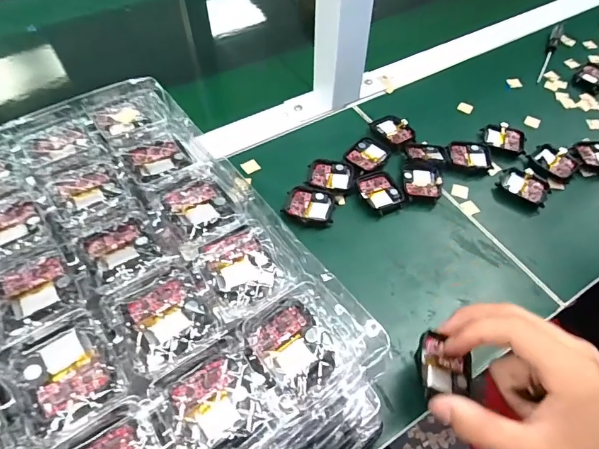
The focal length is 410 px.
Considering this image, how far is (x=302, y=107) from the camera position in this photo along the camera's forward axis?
0.47 m

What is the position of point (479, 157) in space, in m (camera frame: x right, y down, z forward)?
(0.187, -0.069, 0.416)

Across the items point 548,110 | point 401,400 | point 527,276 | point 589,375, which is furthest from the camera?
point 548,110

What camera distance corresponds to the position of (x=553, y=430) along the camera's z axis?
0.20 m

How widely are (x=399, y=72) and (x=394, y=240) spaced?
0.25 m

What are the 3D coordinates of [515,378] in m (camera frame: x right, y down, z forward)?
(0.141, 0.100, 0.252)

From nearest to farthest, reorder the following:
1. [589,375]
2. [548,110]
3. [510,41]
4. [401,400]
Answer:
[589,375]
[401,400]
[548,110]
[510,41]

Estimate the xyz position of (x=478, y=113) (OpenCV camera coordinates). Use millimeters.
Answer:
(206, -126, 465)

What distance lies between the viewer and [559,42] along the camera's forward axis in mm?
538

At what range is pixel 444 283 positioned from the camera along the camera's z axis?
13.49 inches

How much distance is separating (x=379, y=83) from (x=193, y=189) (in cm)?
31.4

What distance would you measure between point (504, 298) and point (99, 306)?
0.30 metres

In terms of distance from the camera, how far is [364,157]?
41.5 centimetres

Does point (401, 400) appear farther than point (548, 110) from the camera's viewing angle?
No

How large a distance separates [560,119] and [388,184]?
0.24 metres

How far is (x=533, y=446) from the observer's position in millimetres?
208

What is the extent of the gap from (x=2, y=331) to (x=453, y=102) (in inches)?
18.47

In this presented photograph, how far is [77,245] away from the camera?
23.9cm

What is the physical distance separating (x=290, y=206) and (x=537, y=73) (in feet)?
1.23

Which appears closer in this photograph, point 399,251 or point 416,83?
point 399,251

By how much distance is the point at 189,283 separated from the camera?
224 millimetres

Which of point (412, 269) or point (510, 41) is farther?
point (510, 41)

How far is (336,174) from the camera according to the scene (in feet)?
1.32
